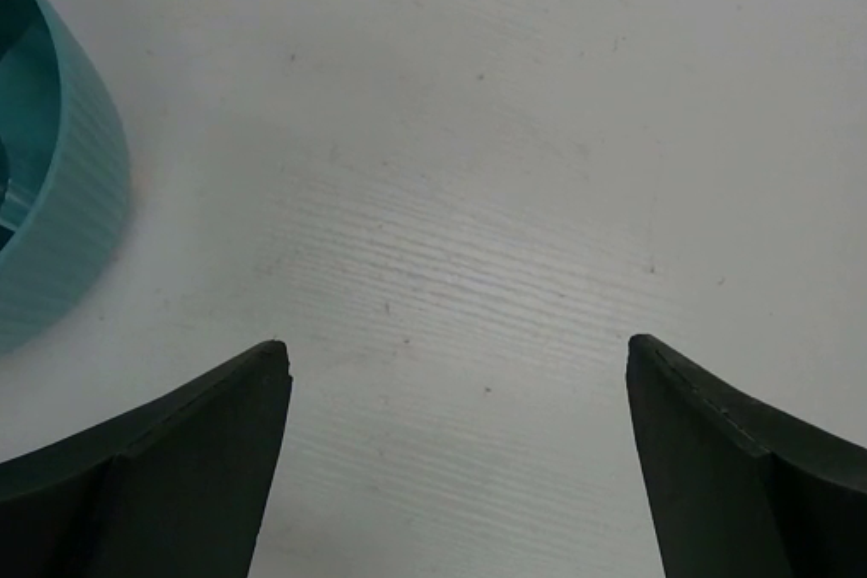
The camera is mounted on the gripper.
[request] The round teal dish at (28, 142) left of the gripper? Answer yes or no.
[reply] yes
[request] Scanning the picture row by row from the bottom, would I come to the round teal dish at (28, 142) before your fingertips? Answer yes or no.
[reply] no
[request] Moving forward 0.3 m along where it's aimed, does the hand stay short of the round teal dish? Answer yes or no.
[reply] no
